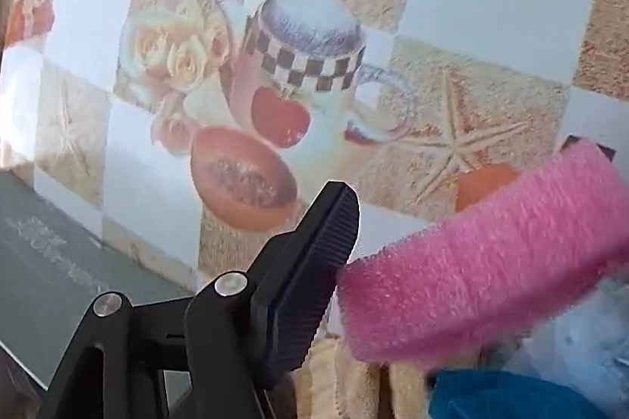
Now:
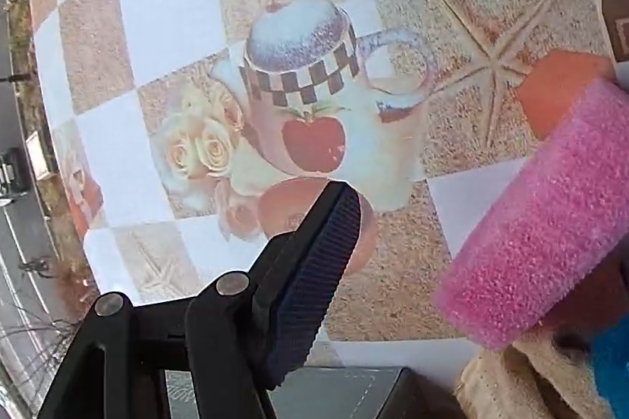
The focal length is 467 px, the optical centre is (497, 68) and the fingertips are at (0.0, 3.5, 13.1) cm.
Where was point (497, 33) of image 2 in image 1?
[472, 127]
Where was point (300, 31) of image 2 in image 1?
[319, 23]
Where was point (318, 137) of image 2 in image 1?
[284, 115]
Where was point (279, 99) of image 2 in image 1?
[268, 65]
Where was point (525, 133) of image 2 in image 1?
[449, 208]
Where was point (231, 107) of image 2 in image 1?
[221, 41]
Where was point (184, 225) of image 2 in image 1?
[118, 104]
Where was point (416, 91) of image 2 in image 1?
[385, 132]
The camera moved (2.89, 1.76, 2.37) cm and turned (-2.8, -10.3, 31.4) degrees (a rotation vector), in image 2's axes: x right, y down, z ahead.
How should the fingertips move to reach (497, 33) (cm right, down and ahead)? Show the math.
In image 1: (472, 127)
Lens distortion: small
Corrected for the turn = (472, 127) rotated by (2.8, 10.3, -31.4) degrees = (581, 87)
Parallax in x = 581 − 497 = 84 px
Pixels from centre = 581 − 497 = 84 px
Depth = (focal length × move right − pixels from centre × move ahead) ÷ parallax = (467 × 2.89 − 84 × 2.37) ÷ 84 = (1349.63 − 199.08) ÷ 84 = 1150.55 ÷ 84 = 13.7 cm
Right of the camera = (x − centre x) × depth ÷ focal length = (497 − 497) × 13.7 ÷ 467 = 0.0 cm
Down from the camera = (y − centre y) × depth ÷ focal length = (33 − 68) × 13.7 ÷ 467 = -1.0 cm
From the fingertips = (right, down, depth) − fingertips = (0.0, -1.0, 13.7) − (0.0, 3.5, 13.1) = (0.0, -4.5, 0.6) cm
Between the fingers? no
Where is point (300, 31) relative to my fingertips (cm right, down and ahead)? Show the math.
In image 1: (319, 23)
Lens distortion: significant, but it mostly cancels in the depth
Corrected for the turn = (319, 23) rotated by (2.8, 10.3, -31.4) degrees = (403, 77)
Parallax in x = 403 − 300 = 103 px
Pixels from centre = 403 − 497 = -94 px
Depth = (focal length × move right − pixels from centre × move ahead) ÷ parallax = (467 × 2.89 − (-94) × 2.37) ÷ 103 = (1349.63 − (-222.78)) ÷ 103 = 1572.41 ÷ 103 = 15.3 cm
Right of the camera ≈ -6.9 cm
Down from the camera ≈ -1.3 cm
From the fingertips = (right, down, depth) − fingertips = (-6.9, -1.3, 15.3) − (0.0, 3.5, 13.1) = (-6.9, -4.8, 2.2) cm
Between the fingers? no
